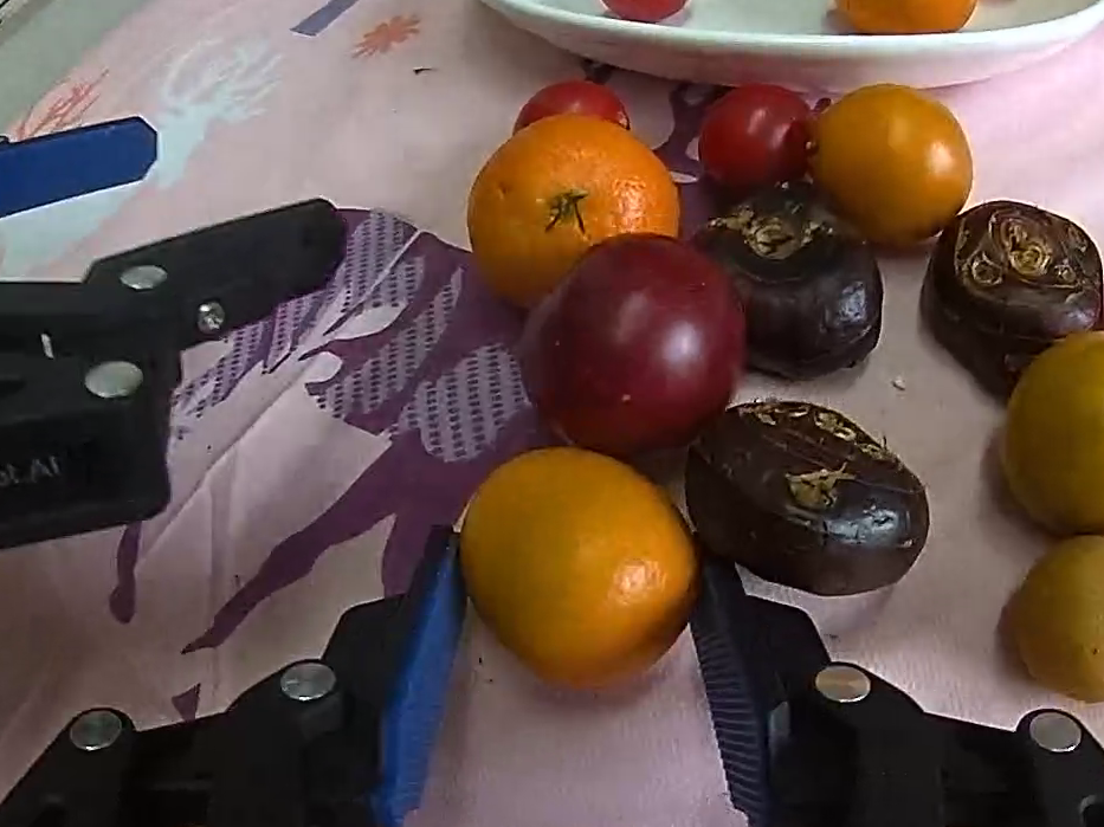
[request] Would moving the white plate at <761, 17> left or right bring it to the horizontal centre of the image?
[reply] left
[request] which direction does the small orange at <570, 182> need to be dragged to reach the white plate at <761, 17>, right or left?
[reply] right
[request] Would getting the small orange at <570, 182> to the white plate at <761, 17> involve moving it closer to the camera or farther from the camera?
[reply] farther
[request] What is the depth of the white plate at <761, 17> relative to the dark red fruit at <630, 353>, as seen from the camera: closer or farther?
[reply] farther
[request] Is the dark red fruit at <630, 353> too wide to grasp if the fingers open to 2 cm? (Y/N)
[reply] Y
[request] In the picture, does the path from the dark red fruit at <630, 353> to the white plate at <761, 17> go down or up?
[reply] up
